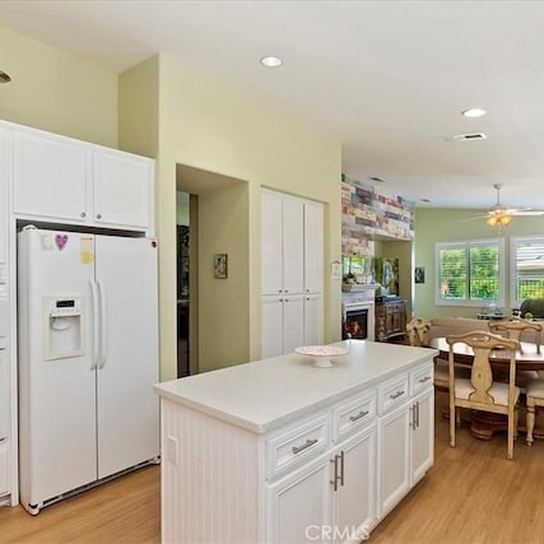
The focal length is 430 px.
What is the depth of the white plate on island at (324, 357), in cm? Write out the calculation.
Edges: (294, 351), (347, 350)
Physical span ≈ 30.0 cm
Span in the image = √((347 − 294)² + (351 − 350)²) = 53 px
Distance = focal length × physical span ÷ span in the image = 430 × 30.0 ÷ 53 = 243.4 cm
